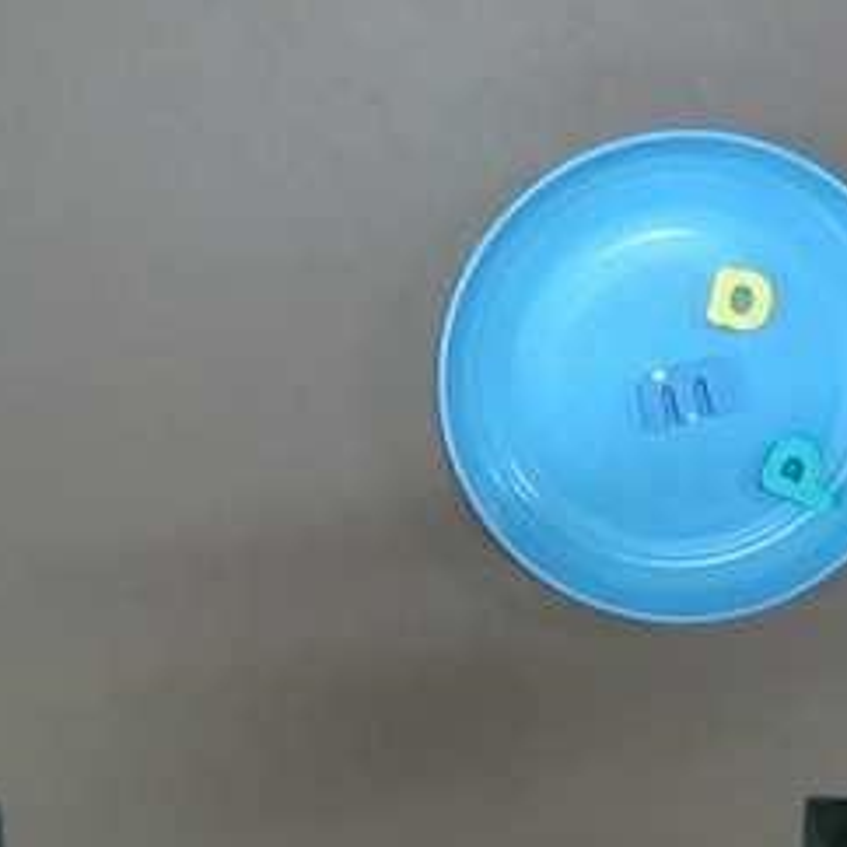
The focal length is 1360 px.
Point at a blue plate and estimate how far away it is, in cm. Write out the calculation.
Position in the image: (687, 351)
Endpoints: (684, 131), (684, 621)
Size in the image = 621 − 131 = 490 px
Real size ≈ 19.8 cm
Distance = focal length × real size / size in the image = 1360 × 19.8 / 490 = 55.0 cm
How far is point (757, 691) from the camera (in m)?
0.576
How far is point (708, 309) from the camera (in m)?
0.553
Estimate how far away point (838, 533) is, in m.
0.551
